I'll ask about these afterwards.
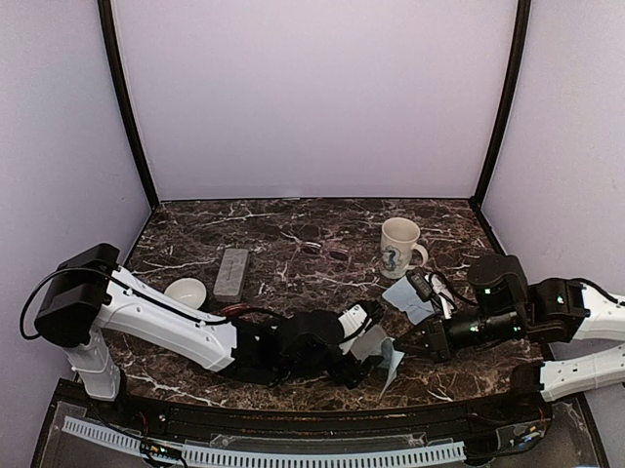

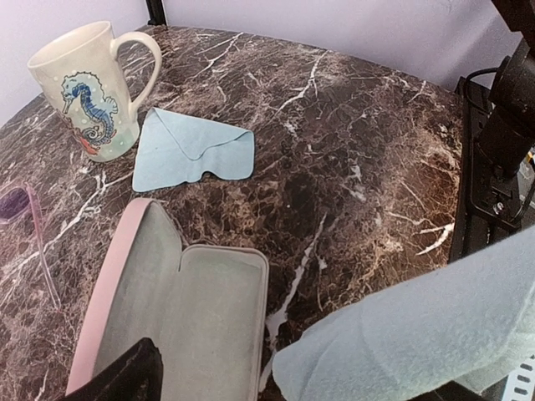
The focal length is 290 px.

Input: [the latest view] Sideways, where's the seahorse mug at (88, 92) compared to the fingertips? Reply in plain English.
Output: The left/right gap between the gripper fingers and the seahorse mug at (88, 92) measures 0.163 metres to the left.
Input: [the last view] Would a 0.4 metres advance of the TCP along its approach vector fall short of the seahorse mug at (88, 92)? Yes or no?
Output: no
